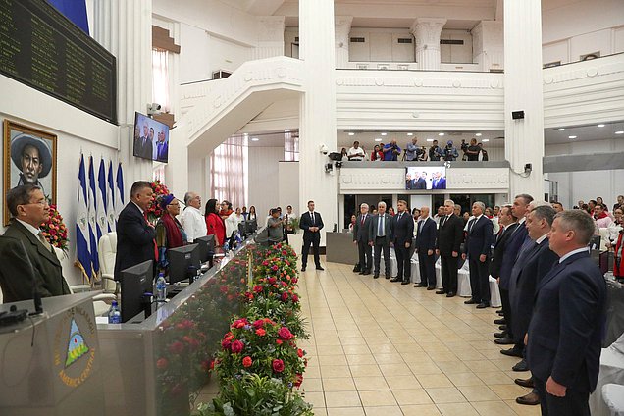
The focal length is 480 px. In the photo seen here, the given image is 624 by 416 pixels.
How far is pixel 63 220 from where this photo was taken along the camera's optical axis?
573 cm

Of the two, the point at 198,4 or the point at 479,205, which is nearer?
the point at 479,205

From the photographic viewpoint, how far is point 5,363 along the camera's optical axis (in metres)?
1.24

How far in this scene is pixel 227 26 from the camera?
63.6 feet

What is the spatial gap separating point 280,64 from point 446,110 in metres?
5.66

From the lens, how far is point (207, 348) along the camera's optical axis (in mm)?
3150

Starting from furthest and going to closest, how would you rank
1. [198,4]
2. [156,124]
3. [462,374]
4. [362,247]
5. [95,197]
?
[198,4]
[362,247]
[156,124]
[95,197]
[462,374]

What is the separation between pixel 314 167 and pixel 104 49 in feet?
28.3

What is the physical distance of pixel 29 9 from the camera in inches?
187

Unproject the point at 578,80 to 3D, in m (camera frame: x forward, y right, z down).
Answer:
(14.93, 8.22, -3.92)

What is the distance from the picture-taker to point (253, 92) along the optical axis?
1468cm

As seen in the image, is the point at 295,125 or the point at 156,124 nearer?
the point at 156,124

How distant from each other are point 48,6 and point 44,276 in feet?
11.9

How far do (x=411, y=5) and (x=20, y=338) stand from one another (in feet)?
73.2

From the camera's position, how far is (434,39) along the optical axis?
21219mm

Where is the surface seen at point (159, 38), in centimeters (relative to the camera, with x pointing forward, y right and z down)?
(1593, -502, -557)

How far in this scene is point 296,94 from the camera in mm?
15055

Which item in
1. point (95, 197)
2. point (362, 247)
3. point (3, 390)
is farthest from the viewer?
point (362, 247)

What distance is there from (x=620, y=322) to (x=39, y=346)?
15.0 feet

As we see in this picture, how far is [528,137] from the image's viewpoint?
50.1ft

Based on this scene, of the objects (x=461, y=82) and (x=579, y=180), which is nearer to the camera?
(x=461, y=82)

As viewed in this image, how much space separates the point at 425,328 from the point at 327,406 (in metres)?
2.74

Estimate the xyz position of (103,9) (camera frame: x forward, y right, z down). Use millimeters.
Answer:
(7117, -3067, -2923)
